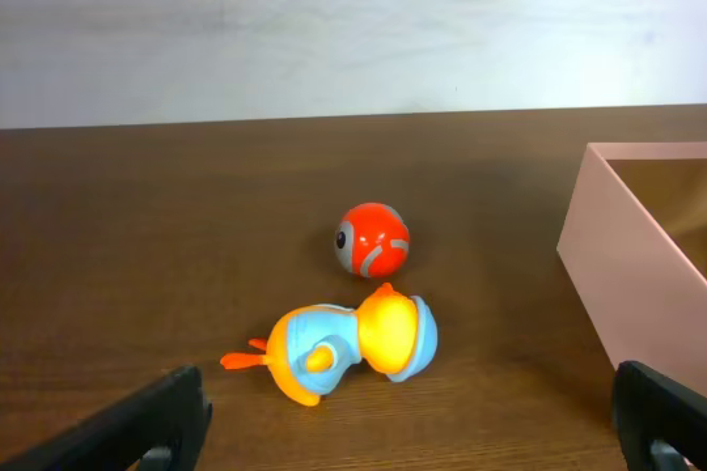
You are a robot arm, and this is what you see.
Should a stitched panorama frame go on the right or left edge to reveal more space on the orange-and-blue duck toy at (326,335)'s side of the gripper?
Answer:
Left
After a horizontal flip of this photo, the gripper would be on which side of the orange-and-blue duck toy at (326,335): right or left?
Answer:
Left
